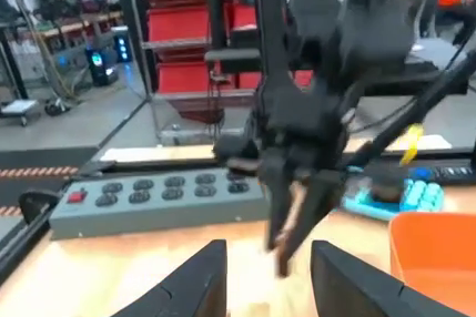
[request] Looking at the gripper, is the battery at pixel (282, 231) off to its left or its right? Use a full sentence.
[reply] With respect to the fingers, the battery at pixel (282, 231) is located on the right.
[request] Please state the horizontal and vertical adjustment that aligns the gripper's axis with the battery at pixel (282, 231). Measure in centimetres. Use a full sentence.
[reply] To center the battery at pixel (282, 231) on the tool axis, the gripper moves 2.6 cm right and 9.2 cm down.
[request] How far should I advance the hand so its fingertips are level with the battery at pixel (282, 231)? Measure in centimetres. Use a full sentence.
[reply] The along-axis distance from the fingertips to the battery at pixel (282, 231) works out to 20.7 cm.
